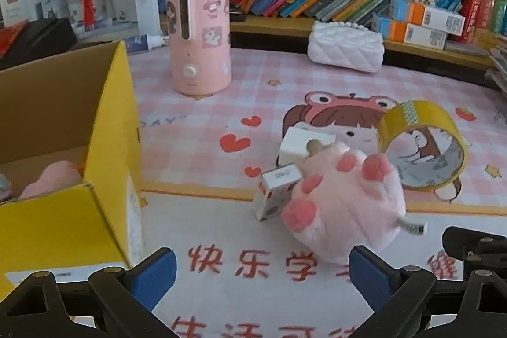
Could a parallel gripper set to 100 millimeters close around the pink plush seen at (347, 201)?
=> Yes
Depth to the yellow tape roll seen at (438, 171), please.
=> Approx. 312 millimeters
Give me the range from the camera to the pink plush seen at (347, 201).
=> Approx. 210 millimeters
